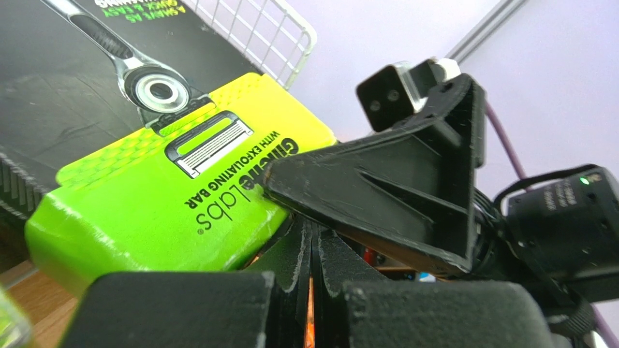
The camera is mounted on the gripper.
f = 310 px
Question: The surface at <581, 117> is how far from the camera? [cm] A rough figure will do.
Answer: Roughly 57 centimeters from the viewpoint.

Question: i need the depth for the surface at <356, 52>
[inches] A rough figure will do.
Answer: It's 30 inches away.

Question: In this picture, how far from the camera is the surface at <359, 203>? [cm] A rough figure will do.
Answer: It's about 11 centimeters away.

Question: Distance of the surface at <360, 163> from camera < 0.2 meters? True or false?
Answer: true

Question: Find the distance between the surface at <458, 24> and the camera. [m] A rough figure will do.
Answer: 0.67 meters.

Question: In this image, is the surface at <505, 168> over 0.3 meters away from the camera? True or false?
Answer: true

